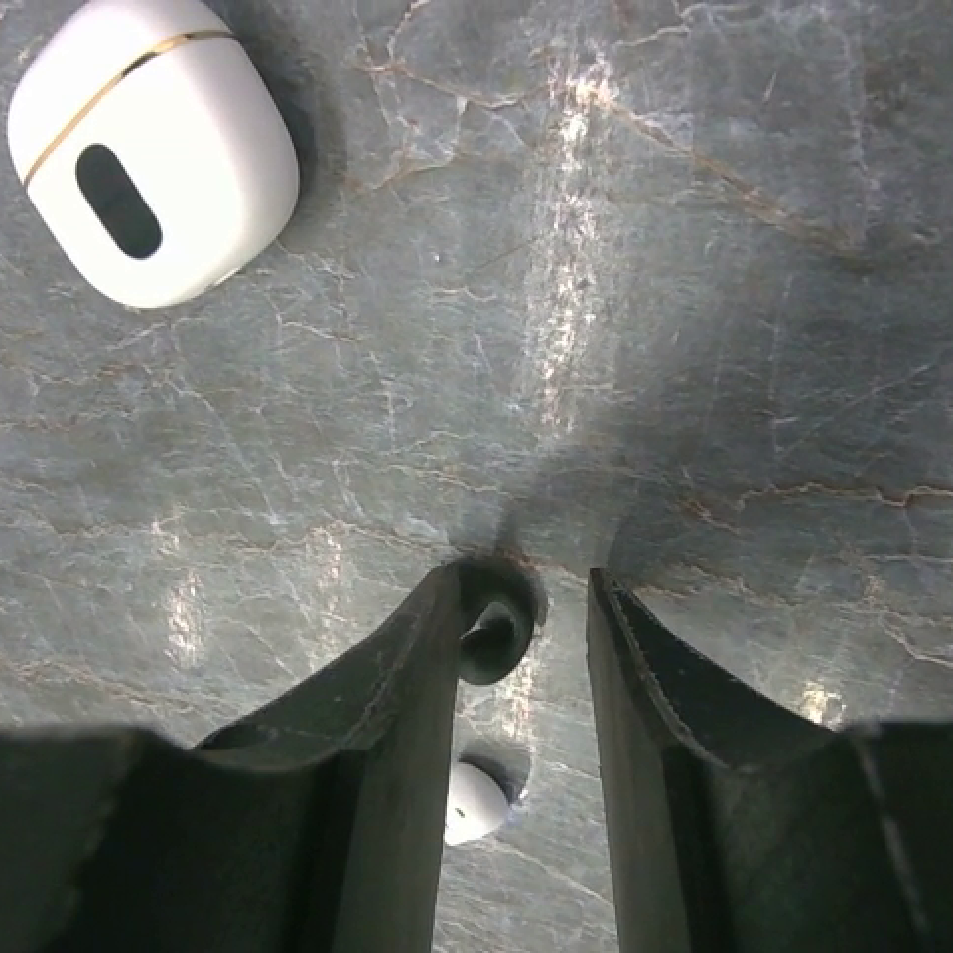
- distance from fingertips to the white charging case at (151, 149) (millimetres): 98
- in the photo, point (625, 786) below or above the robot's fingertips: below
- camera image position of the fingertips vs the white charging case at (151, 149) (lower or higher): lower
